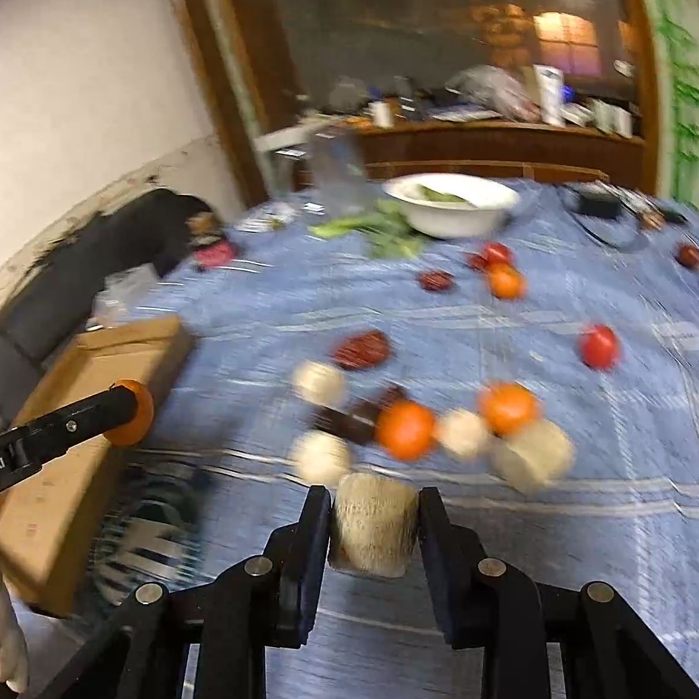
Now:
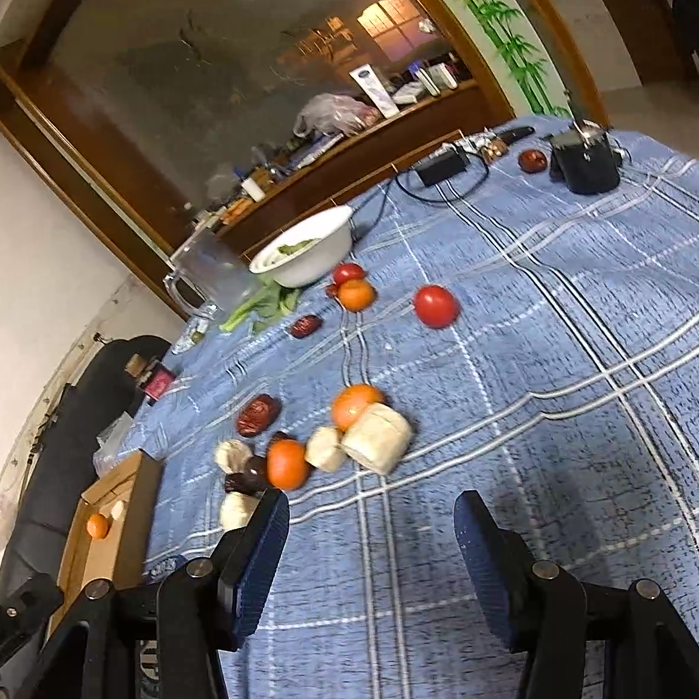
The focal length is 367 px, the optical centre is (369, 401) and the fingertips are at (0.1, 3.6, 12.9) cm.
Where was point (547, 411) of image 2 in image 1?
[677, 503]
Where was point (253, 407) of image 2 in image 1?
[366, 340]
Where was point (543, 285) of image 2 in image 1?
[687, 384]
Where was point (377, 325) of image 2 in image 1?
[522, 326]
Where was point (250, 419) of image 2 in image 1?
[359, 353]
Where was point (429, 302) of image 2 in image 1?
[600, 341]
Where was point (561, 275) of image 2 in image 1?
out of view
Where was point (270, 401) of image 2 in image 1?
[385, 343]
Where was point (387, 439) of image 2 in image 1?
[550, 463]
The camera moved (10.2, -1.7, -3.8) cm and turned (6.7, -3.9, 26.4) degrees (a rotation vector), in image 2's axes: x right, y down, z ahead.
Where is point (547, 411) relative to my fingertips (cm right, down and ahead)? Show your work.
In image 1: (677, 503)
Lens distortion: too large to triangulate
Estimated depth ~ 17.2 cm
Right of the camera ~ 9.1 cm
Down from the camera ~ 0.5 cm
Offset = (right, down, depth) - fingertips = (9.1, 0.5, 17.2) - (0.1, 3.6, 12.9) = (9.0, -3.1, 4.3) cm
If I closed now, would that point be between the fingertips? no
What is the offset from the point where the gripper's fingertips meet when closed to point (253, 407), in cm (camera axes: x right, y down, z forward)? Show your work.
In image 1: (366, 340)
Lens distortion: small
With the camera's turn undone = (366, 340) rotated by (-6.7, 3.9, -26.4) degrees = (373, 384)
Disparity in x = 373 - 253 = 120 px
Pixels from centre = 373 - 369 = 4 px
Depth = (focal length * move right - pixels from centre * move ahead) / disparity = (367 * 10.2 - 4 * (-3.8)) / 120 = (3743.4 - (-15.2)) / 120 = 3758.6 / 120 = 31.3 cm
Right of the camera ~ -10.3 cm
Down from the camera ~ 0.5 cm
Offset = (right, down, depth) - fingertips = (-10.3, 0.5, 31.3) - (0.1, 3.6, 12.9) = (-10.4, -3.1, 18.4) cm
If I closed now, would that point be between the fingertips? no
